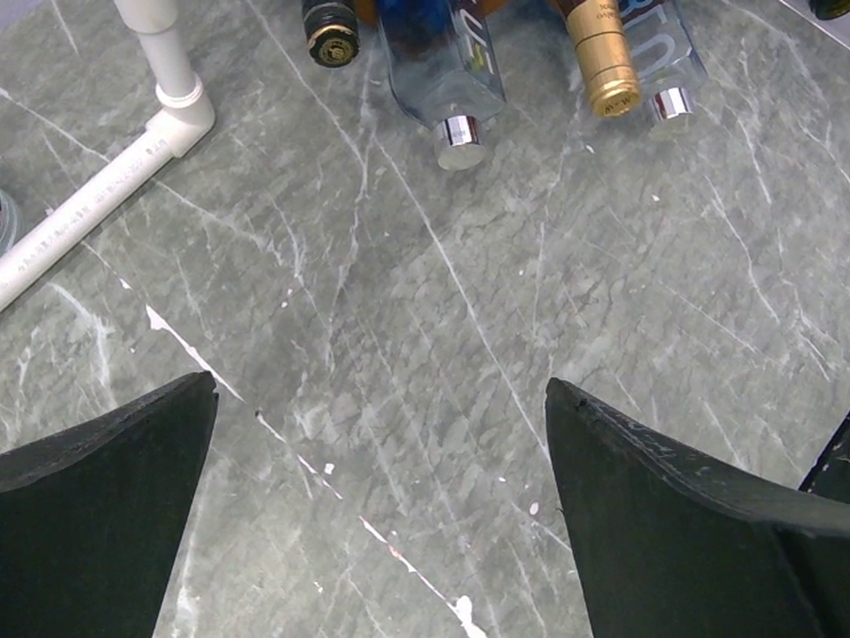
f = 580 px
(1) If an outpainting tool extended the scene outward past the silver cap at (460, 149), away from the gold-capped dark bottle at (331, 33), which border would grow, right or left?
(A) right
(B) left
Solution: (A) right
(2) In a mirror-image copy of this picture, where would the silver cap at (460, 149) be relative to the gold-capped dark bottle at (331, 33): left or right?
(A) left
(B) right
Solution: (A) left
